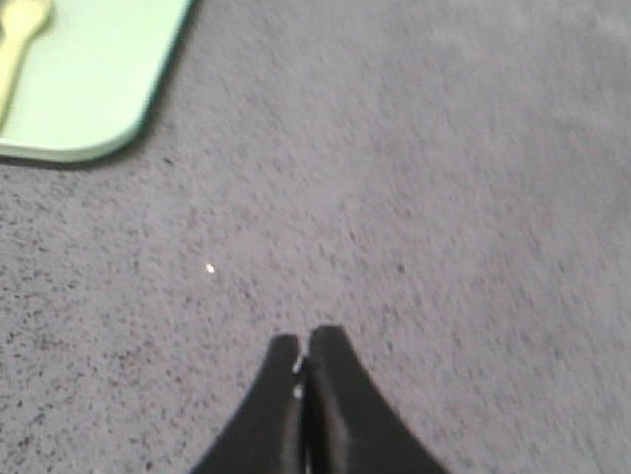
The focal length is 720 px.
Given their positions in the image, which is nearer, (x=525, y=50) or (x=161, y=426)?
(x=161, y=426)

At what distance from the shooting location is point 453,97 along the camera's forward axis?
420 mm

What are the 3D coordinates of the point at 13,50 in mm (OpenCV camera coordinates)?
(-172, -106, 407)

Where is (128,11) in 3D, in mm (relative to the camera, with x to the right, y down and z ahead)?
(-120, -144, 454)

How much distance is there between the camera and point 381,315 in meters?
0.29

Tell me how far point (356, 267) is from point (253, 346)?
0.201 feet

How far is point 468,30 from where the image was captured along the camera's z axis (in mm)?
484

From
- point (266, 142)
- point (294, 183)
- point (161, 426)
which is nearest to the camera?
point (161, 426)

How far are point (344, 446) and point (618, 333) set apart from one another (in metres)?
0.25

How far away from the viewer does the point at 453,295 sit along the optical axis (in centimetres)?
30.6

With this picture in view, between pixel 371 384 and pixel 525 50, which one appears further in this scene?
pixel 525 50

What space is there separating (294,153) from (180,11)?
0.14 meters

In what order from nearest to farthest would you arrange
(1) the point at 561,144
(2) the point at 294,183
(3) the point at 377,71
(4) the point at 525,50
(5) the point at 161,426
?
(5) the point at 161,426 → (2) the point at 294,183 → (1) the point at 561,144 → (3) the point at 377,71 → (4) the point at 525,50

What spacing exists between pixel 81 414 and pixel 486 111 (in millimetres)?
274

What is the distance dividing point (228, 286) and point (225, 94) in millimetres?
143

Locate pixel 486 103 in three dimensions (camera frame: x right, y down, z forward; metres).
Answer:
(0.099, -0.077, 0.417)

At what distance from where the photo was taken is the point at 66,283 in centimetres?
28.9

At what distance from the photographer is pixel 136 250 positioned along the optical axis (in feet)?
1.00

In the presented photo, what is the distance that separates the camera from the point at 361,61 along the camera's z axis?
0.44 meters

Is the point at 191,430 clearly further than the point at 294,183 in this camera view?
No

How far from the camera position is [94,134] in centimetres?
35.7

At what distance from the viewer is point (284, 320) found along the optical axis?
0.939 feet

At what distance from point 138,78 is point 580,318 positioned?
0.844ft
